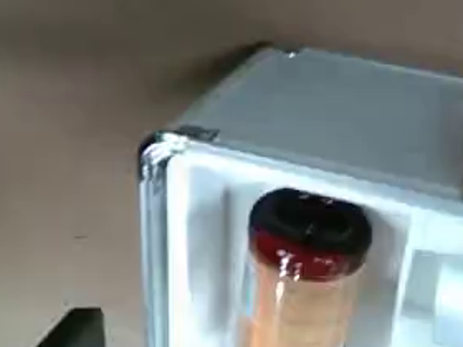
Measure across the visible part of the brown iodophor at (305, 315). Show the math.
Actual size ≈ 3.8 cm
Opposite edges: (245, 300), (348, 326)
Size in pixels = sqrt((348 - 245)^2 + (326 - 300)^2) = 106 px
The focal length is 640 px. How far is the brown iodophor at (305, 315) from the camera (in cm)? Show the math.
Depth = focal length * actual size / size in pixels = 640 * 3.8 / 106 = 22.9 cm
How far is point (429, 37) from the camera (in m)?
0.296
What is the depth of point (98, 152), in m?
0.376
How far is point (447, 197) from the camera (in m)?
0.193
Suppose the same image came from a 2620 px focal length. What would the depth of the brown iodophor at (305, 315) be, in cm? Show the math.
Depth = focal length * actual size / size in pixels = 2620 * 3.8 / 106 = 93.9 cm
